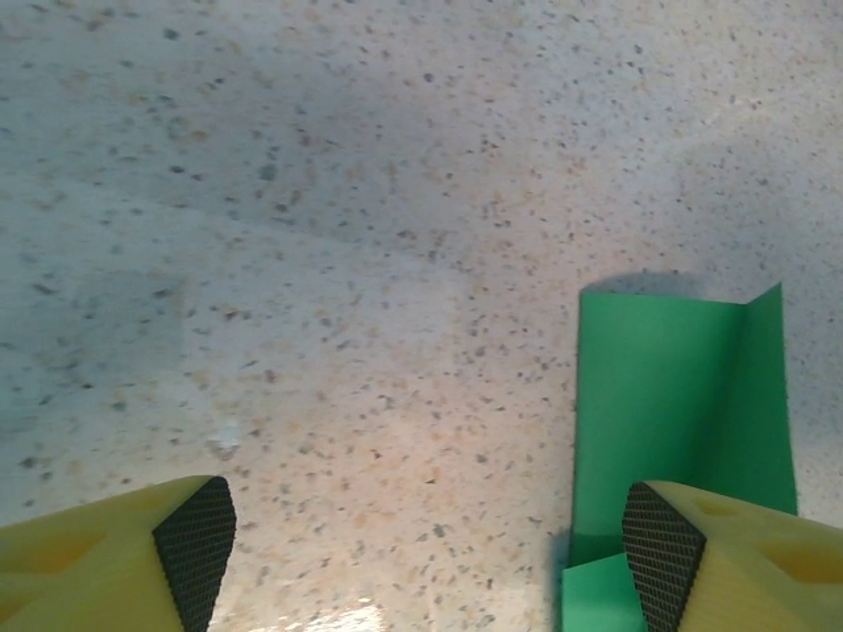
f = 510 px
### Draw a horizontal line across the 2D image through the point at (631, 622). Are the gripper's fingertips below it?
no

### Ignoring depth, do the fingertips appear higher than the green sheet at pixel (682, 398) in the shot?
no

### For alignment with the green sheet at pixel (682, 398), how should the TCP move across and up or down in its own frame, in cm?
right by 10.7, down by 5.6

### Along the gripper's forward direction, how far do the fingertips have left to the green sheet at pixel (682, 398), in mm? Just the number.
110

